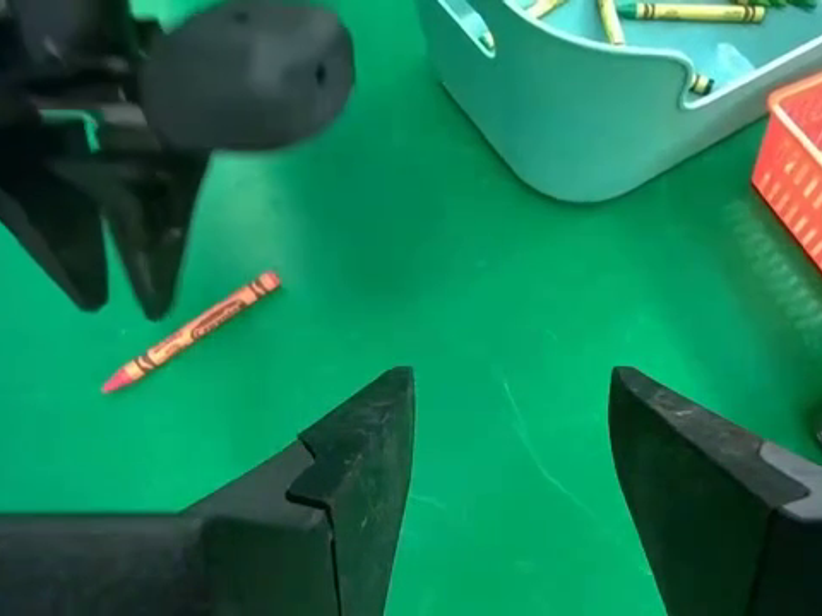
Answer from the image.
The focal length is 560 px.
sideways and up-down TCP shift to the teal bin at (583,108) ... 32 millimeters right and 50 millimeters up
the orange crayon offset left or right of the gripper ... 133 millimeters left
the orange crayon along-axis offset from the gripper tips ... 152 millimeters
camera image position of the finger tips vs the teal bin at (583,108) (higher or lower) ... lower
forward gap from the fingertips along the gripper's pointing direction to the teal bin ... 128 millimeters
